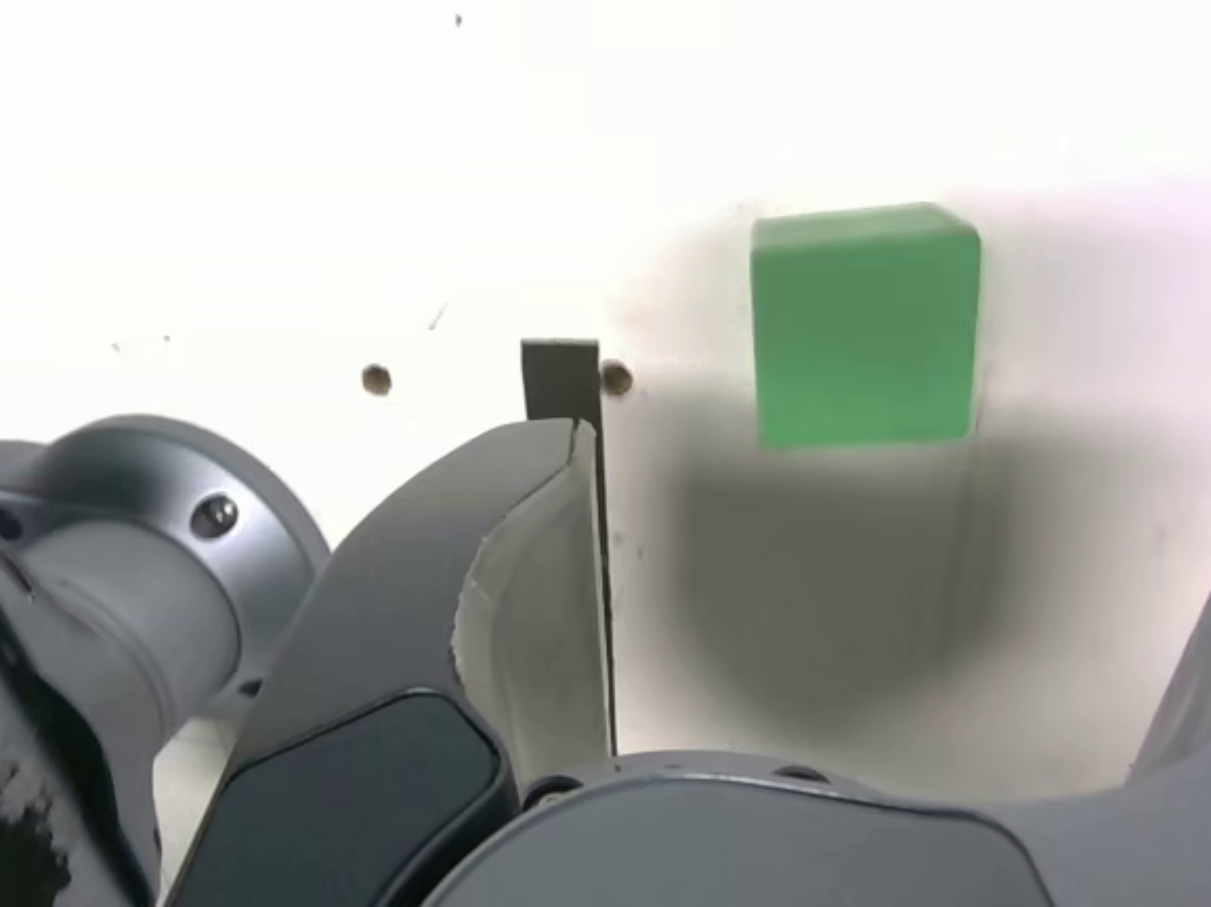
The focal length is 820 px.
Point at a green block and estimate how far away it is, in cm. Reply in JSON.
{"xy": [863, 292], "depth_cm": 14.9}
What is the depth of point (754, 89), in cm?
17.2
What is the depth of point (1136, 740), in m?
0.225
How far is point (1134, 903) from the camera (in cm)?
5.0
